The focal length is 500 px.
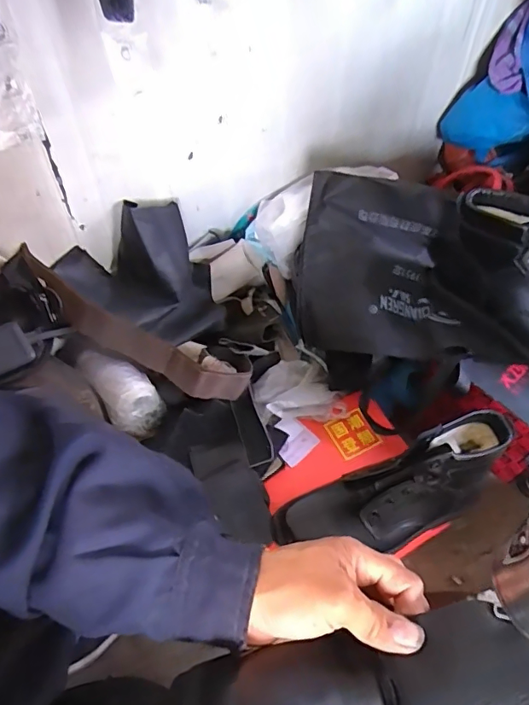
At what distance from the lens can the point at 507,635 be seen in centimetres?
28.7

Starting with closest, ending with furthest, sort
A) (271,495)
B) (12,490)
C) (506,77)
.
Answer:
(12,490) < (271,495) < (506,77)

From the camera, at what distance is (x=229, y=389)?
677 mm

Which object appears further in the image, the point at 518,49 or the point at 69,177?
the point at 518,49

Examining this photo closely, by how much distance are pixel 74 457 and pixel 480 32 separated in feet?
2.809

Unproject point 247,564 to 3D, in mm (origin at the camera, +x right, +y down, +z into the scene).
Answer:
(-11, 130, 305)

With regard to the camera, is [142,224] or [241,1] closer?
[241,1]

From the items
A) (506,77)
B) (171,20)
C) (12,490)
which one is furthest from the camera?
(506,77)

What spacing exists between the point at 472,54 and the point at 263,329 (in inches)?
21.98

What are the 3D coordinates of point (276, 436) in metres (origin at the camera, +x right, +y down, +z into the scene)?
(0.018, 0.120, 0.707)

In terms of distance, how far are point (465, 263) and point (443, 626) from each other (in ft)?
1.733

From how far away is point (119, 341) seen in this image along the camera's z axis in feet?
2.237

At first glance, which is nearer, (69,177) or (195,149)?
(69,177)

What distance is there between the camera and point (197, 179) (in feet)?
2.509

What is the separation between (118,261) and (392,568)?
0.610 metres

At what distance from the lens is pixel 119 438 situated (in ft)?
1.078

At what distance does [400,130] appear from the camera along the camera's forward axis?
33.41 inches

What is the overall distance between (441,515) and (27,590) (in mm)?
476

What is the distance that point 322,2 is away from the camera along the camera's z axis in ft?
2.055

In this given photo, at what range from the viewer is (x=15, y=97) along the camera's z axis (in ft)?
1.591

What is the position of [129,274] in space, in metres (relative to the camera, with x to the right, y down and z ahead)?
(-0.205, -0.118, 0.753)

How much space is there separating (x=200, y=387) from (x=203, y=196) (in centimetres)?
31.8

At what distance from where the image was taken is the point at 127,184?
70.1 centimetres
